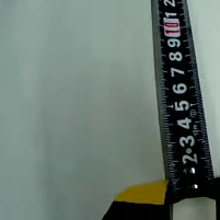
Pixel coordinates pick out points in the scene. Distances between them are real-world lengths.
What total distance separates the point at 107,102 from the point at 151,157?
4.4 centimetres

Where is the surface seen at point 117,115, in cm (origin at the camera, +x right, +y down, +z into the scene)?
(0.5, 0.3, 14.8)

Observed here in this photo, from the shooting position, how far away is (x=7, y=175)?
177 mm

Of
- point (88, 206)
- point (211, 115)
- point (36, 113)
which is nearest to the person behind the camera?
point (211, 115)

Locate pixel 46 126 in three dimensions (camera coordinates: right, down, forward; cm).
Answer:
(-4.7, 1.3, 16.7)

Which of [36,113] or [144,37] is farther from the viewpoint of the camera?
[36,113]

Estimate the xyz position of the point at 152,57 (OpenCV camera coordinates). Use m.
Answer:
(0.027, -0.034, 0.145)

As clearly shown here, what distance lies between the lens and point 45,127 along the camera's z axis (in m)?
0.167

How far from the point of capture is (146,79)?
0.145 m

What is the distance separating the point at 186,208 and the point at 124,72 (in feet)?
0.306

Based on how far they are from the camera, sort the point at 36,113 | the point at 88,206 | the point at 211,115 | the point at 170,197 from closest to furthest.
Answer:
the point at 170,197 → the point at 211,115 → the point at 88,206 → the point at 36,113

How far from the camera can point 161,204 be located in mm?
86

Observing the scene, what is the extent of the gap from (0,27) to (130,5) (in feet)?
0.458

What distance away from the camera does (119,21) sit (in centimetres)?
15.9

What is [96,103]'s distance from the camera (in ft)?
0.508

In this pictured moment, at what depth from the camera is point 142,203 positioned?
89 millimetres

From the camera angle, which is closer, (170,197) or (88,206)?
(170,197)

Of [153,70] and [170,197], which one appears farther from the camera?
[153,70]

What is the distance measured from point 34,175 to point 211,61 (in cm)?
14.9

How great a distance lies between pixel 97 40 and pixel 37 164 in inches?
3.96

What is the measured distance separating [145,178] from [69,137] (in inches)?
2.25

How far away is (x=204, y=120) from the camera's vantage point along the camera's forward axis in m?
0.120

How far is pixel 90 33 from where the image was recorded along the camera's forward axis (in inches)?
6.53
